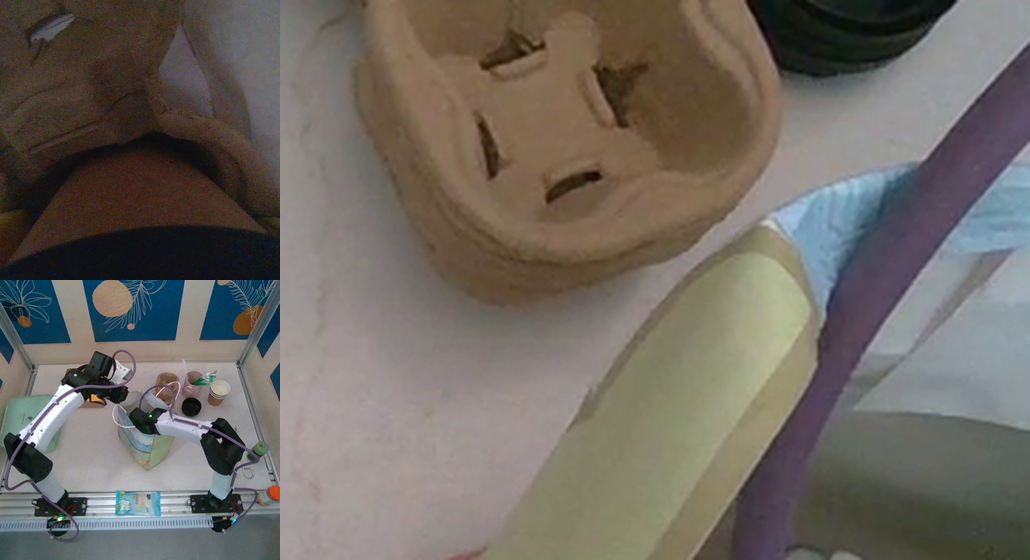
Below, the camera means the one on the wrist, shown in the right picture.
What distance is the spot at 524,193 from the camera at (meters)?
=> Depth: 0.340 meters.
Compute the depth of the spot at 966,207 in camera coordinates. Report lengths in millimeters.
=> The depth is 119 millimeters.
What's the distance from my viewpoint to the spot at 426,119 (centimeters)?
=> Maybe 29.2 centimeters.
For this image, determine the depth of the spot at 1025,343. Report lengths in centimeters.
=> 14.7 centimeters, roughly.
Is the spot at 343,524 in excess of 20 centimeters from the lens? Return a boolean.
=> True
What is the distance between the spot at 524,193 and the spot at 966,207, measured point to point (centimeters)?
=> Around 23.2 centimeters, point to point.
